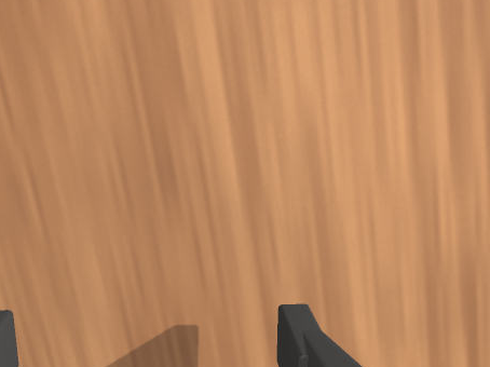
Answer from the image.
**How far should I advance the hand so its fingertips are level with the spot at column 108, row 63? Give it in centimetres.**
2.0cm

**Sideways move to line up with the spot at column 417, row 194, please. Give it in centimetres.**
right: 7.5cm

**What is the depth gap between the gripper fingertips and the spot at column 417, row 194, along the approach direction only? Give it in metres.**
0.021m

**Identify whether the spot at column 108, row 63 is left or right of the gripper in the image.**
left

